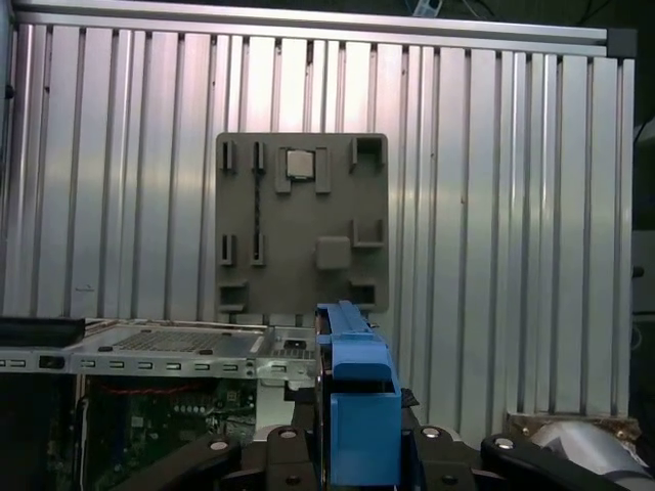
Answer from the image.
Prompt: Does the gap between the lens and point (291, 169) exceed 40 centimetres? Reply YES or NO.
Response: YES

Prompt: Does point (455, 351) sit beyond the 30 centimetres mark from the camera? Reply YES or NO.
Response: YES

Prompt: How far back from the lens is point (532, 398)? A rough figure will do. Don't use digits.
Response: fifty centimetres

